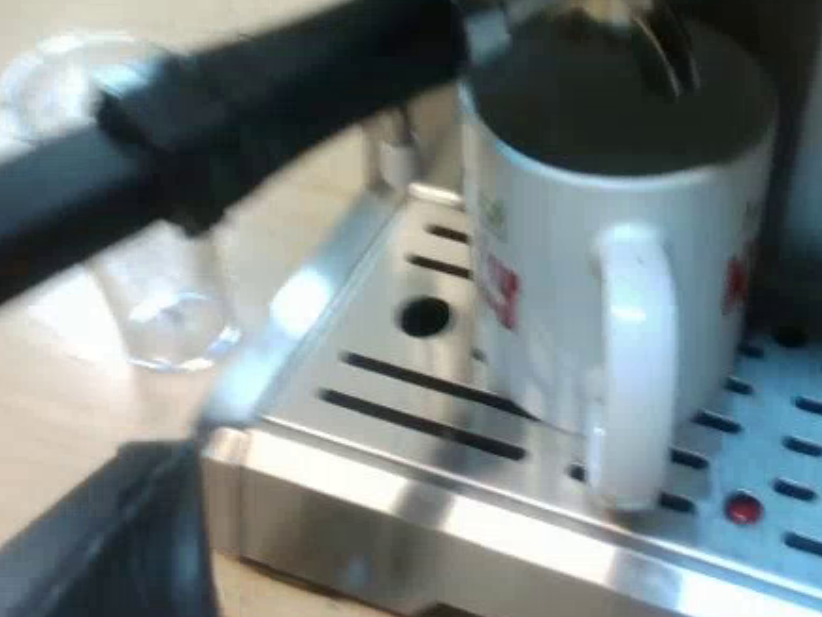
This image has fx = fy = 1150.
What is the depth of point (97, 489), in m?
0.101
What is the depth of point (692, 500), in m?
0.317
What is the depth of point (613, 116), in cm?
28.5
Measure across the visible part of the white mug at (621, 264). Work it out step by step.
True size ≈ 7.4 cm
Edge pixels: (473, 250), (747, 276)
Apparent size = √((747 - 473)² + (276 - 250)²) = 275 px
